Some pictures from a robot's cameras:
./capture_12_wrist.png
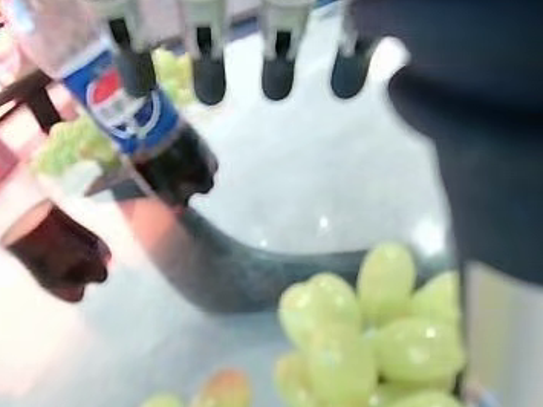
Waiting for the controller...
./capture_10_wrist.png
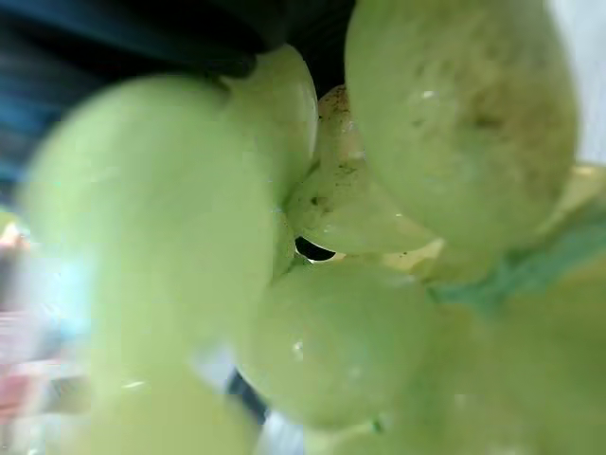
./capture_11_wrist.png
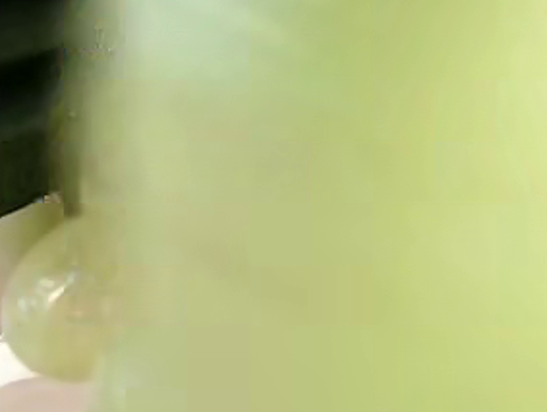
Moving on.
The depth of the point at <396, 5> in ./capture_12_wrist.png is 2.4 in.
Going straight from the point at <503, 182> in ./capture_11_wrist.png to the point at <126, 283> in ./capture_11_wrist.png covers 1.6 in.
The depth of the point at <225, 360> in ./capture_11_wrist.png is 2.6 in.
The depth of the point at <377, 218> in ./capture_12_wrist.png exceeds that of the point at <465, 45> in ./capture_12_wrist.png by 9.2 in.
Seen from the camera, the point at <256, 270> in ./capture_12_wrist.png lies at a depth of 11.5 in.
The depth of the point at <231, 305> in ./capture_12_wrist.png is 10.9 in.
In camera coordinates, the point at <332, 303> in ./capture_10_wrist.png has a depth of 3.3 in.
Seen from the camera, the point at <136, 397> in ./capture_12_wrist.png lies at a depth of 10.1 in.
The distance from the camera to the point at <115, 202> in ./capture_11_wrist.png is 2.5 in.
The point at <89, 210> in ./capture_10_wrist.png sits 2.9 in from the camera.
